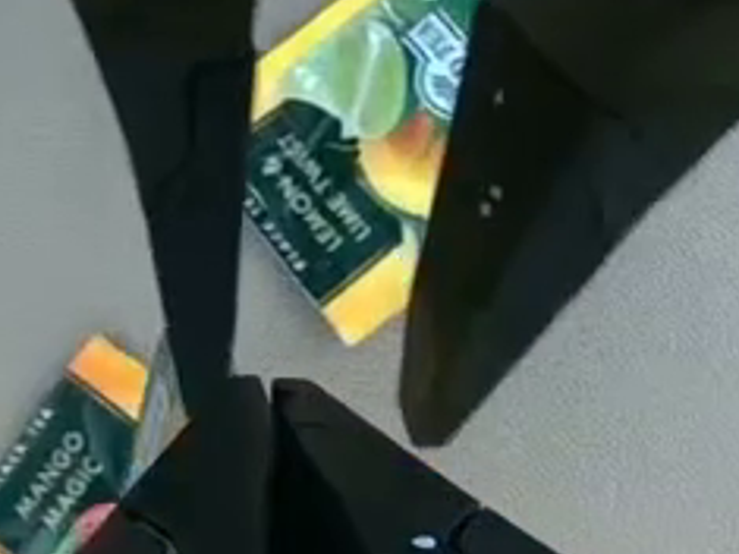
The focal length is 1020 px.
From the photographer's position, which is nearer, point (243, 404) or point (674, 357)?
point (243, 404)

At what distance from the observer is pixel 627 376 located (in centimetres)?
24.5

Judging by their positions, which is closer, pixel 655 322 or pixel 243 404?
pixel 243 404

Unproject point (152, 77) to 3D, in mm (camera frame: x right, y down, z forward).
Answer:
(-21, -19, 94)

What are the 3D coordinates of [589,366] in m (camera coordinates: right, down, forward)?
(0.048, 0.020, 0.245)

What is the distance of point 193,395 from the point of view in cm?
12.2

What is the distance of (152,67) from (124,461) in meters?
0.154

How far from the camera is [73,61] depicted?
0.773ft

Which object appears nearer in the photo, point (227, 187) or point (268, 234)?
point (227, 187)

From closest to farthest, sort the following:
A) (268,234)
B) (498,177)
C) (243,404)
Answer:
(243,404)
(498,177)
(268,234)

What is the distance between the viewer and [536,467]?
0.242 metres

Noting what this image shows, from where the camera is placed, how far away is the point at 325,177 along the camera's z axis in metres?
0.237

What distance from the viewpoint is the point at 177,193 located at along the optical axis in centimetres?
10.3

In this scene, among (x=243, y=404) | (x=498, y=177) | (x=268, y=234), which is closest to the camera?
(x=243, y=404)

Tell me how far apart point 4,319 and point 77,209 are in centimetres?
3.1

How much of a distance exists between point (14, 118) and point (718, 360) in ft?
0.564

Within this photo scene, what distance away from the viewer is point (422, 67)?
9.51 inches

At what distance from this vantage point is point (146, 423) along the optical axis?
0.758 ft

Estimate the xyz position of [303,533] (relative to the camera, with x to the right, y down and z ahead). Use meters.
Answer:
(-0.006, 0.022, 0.089)

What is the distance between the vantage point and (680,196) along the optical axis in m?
0.249

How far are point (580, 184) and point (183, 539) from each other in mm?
59

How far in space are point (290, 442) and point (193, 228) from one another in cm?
2.8

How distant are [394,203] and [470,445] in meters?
0.058
